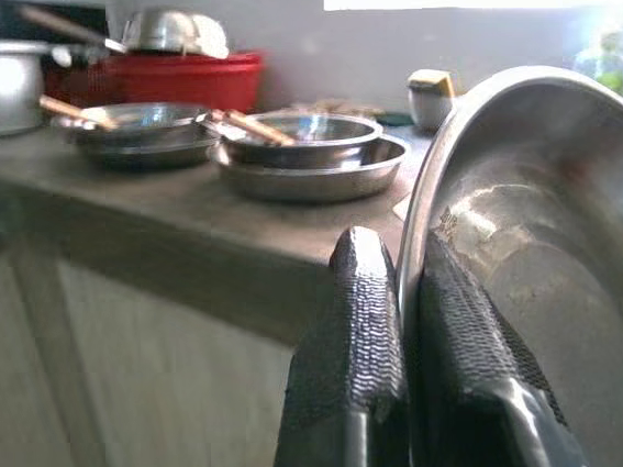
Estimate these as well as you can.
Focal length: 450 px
length estimate for the shiny steel bowl at x=169, y=30 (mm) ... 158
the shiny steel bowl at x=169, y=30 camera range (mm) ... 723
